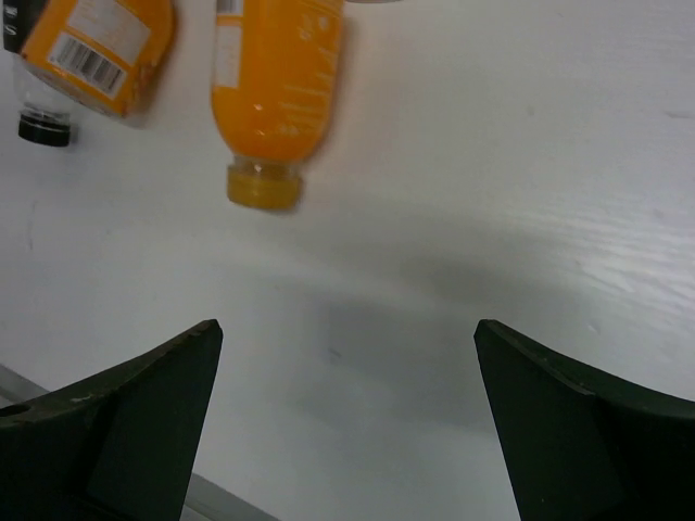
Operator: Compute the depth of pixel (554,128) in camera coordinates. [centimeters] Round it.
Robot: Its depth is about 20 cm.
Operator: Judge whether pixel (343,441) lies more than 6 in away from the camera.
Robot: yes
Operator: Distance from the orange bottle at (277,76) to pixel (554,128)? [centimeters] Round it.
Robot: The distance is about 13 cm.
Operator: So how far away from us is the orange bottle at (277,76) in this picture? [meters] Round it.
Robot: Its depth is about 0.20 m.
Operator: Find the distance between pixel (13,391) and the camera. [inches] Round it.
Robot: It's roughly 15 in from the lens.
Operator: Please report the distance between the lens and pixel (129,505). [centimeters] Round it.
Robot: It's about 9 cm away.
